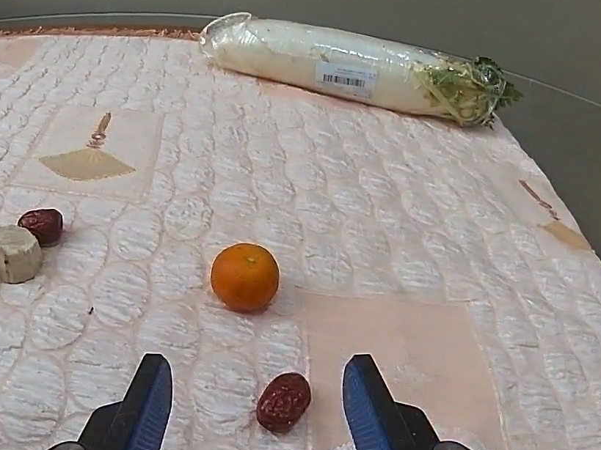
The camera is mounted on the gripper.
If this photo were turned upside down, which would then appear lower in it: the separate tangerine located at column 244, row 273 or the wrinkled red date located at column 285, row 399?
The separate tangerine

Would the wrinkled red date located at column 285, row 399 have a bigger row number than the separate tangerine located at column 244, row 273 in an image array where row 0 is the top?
Yes

